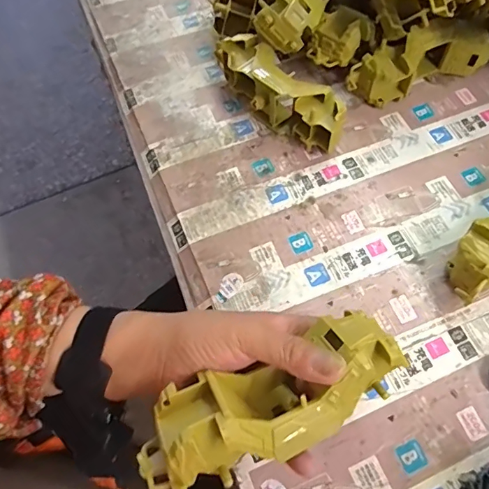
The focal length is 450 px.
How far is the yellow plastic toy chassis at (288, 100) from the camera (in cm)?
47.3
